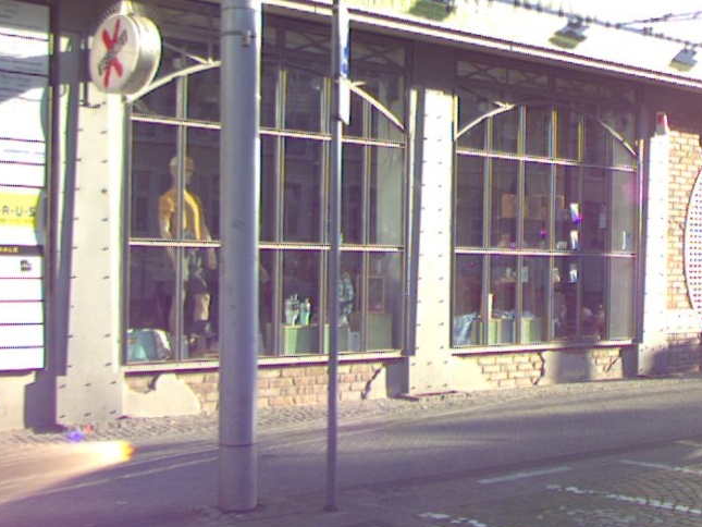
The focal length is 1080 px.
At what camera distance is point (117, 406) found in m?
9.47

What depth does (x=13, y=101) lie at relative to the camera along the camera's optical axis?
9.00 meters

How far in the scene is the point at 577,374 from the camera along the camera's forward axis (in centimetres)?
1294

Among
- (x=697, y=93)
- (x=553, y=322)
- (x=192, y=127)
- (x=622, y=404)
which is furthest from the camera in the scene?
(x=192, y=127)

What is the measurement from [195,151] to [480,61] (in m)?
6.72

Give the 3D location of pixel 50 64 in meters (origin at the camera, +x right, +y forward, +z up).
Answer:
(-2.46, 9.13, 1.57)

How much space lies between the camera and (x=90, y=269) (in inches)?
367

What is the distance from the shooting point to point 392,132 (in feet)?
38.0

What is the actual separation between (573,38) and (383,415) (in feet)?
15.7

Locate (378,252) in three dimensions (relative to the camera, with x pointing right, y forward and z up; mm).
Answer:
(304, 11545, 119)

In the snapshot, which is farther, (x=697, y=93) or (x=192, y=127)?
(x=192, y=127)

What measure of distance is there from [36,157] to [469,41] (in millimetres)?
4797

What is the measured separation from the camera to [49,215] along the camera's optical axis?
360 inches

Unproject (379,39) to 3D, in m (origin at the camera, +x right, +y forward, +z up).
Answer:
(0.32, 11.81, 2.34)

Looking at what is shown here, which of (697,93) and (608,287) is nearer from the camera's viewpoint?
(608,287)

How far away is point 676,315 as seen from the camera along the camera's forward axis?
14002mm

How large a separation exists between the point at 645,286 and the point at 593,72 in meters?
2.73

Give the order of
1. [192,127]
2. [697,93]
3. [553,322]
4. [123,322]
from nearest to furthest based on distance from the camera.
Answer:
1. [123,322]
2. [553,322]
3. [697,93]
4. [192,127]

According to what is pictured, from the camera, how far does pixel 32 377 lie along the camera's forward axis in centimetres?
913

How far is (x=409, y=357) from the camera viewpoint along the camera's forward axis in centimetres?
1137

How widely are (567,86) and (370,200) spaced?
4701 millimetres

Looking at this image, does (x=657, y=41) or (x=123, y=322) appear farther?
(x=657, y=41)

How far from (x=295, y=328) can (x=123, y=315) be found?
6.74 feet
